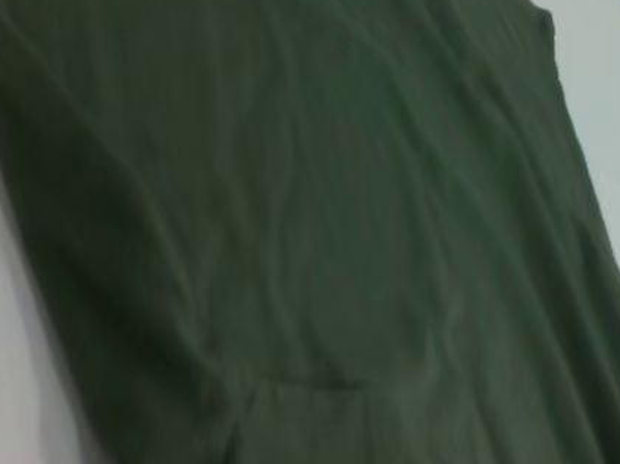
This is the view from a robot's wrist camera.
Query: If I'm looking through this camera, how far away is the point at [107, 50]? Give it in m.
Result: Its depth is about 0.288 m.
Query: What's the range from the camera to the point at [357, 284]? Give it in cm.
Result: Roughly 34.6 cm from the viewpoint.
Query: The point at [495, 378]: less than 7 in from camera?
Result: no
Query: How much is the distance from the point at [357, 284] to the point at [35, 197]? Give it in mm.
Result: The distance is about 141 mm.
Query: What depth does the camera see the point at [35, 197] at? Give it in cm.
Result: Approximately 24.4 cm.
